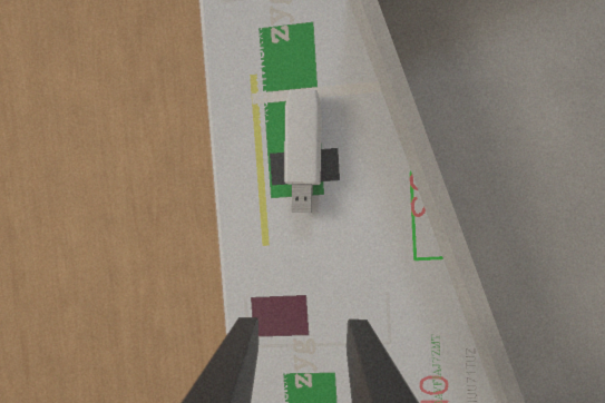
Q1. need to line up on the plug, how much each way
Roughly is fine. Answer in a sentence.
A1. To center the plug on the tool axis, the gripper moves 0 centimetres left and 5 centimetres up.

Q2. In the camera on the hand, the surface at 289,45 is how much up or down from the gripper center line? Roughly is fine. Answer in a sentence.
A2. The up/down move of the end effector in its own frame that lines it up with the surface at 289,45 is 8 centimetres up.

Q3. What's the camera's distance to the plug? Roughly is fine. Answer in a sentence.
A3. The picture puts the plug at a depth of 18 centimetres.

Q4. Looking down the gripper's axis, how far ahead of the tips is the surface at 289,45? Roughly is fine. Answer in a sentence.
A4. The along-axis distance from the fingertips to the surface at 289,45 works out to 9 centimetres.

